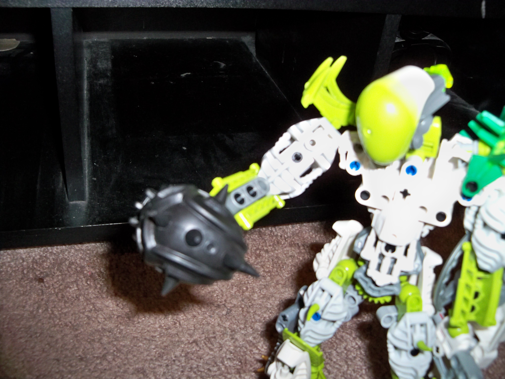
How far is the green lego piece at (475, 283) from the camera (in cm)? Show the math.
Opposite edges: (469, 241), (453, 337)
Actual size ≈ 4.7 cm
Size in pixels = √((469 − 453)² + (337 − 241)²) = 97 px
Focal length ≈ 510 px
Distance from the camera = focal length × actual size ÷ size in pixels = 510 × 4.7 ÷ 97 = 24.7 cm
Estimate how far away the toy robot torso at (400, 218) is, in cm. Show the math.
Opposite edges: (476, 141), (376, 284)
Actual size ≈ 8.0 cm
Size in pixels = √((476 − 376)² + (284 − 141)²) = 174 px
Distance from the camera = focal length × actual size ÷ size in pixels = 510 × 8.0 ÷ 174 = 23.4 cm
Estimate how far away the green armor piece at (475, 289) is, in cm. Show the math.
Opposite edges: (469, 242), (453, 337)
Actual size ≈ 4.7 cm
Size in pixels = √((469 − 453)² + (337 − 242)²) = 96 px
Distance from the camera = focal length × actual size ÷ size in pixels = 510 × 4.7 ÷ 96 = 25.0 cm
